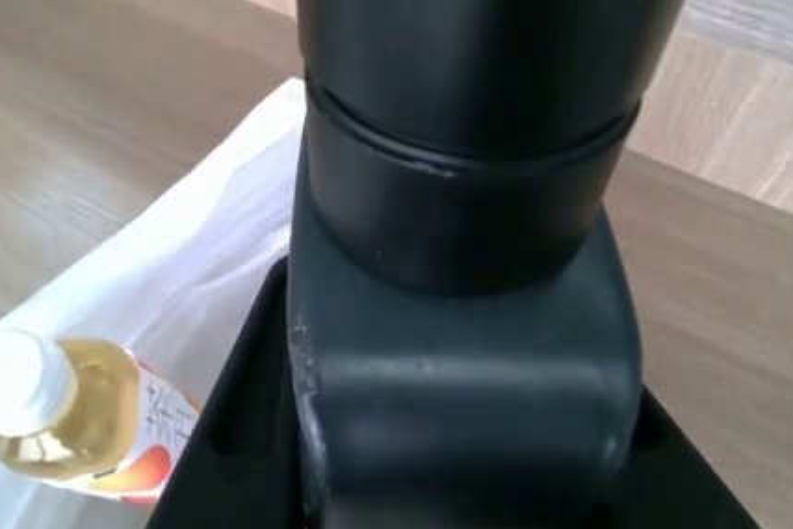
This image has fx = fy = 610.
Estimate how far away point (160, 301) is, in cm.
37.7
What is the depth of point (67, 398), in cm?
25.2
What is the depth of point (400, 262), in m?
0.07
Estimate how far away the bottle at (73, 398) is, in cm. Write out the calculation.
Physical span ≈ 6.2 cm
Opposite edges: (46, 480), (93, 341)
Span in pixels = √((93 − 46)² + (480 − 341)²) = 147 px
Distance from the camera = focal length × physical span / span in pixels = 610 × 6.2 / 147 = 25.7 cm
